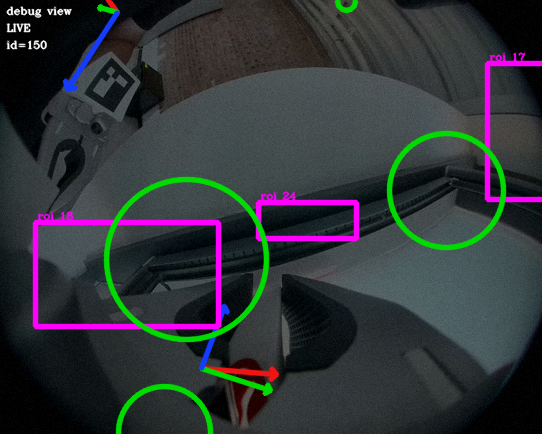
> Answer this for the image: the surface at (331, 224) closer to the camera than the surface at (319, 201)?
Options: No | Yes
Yes
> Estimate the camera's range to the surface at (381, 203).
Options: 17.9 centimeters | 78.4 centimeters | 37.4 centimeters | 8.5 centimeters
17.9 centimeters
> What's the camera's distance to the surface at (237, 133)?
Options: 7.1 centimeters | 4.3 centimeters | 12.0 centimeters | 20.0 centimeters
20.0 centimeters
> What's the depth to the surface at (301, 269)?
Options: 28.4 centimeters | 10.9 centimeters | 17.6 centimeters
17.6 centimeters
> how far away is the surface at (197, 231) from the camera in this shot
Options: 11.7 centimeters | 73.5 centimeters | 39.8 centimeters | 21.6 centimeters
21.6 centimeters
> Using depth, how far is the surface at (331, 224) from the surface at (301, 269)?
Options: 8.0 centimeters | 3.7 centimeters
8.0 centimeters
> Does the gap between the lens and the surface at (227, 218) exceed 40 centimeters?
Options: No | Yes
No
